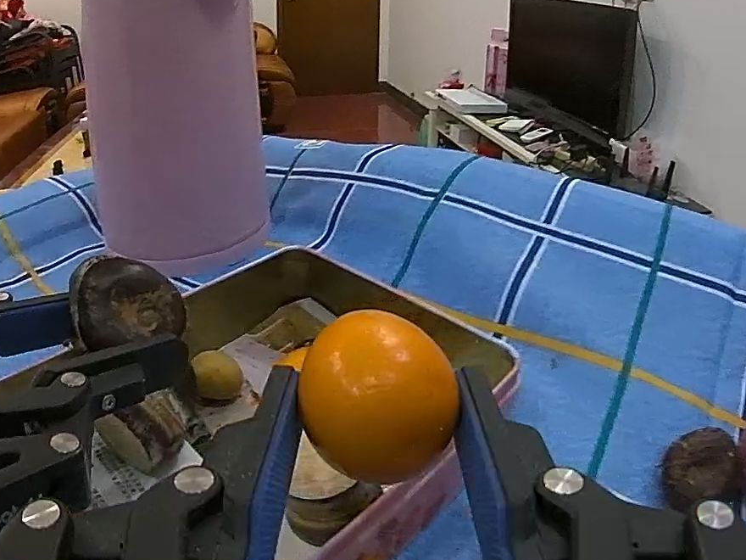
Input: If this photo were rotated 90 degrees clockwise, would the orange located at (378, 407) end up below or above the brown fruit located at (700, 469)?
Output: Above.
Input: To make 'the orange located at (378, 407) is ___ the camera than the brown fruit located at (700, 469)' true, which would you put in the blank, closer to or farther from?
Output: Closer to.
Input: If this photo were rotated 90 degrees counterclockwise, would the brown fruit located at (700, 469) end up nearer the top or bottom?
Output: Top.
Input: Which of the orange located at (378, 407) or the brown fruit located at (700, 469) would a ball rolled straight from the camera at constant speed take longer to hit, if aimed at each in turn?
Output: The brown fruit.
